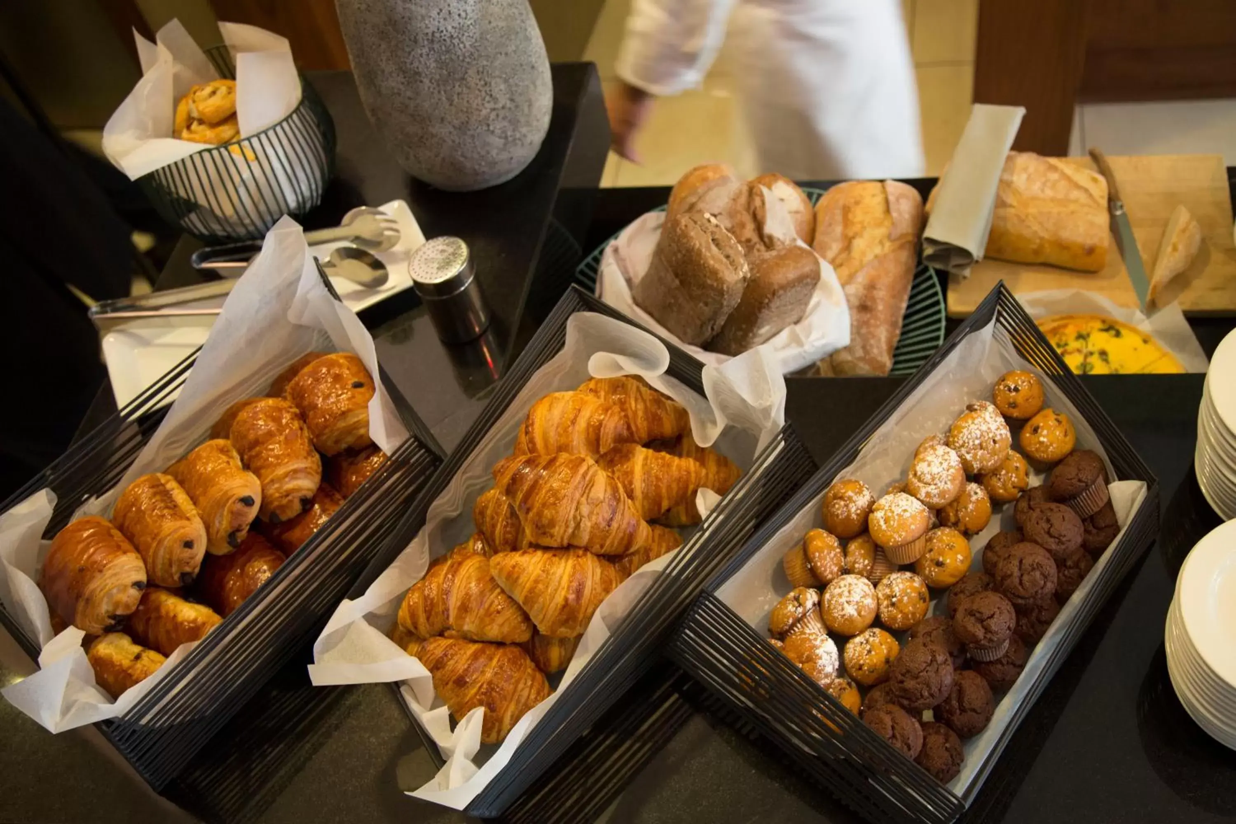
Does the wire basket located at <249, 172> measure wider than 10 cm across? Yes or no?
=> Yes.
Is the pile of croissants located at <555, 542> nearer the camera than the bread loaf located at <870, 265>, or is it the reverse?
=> The pile of croissants.
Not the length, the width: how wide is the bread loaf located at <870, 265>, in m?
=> 0.100 m.
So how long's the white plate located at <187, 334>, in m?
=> 0.345 m.
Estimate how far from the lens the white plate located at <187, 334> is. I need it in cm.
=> 140.0 cm.
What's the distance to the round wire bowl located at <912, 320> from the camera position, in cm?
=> 142.3 cm.
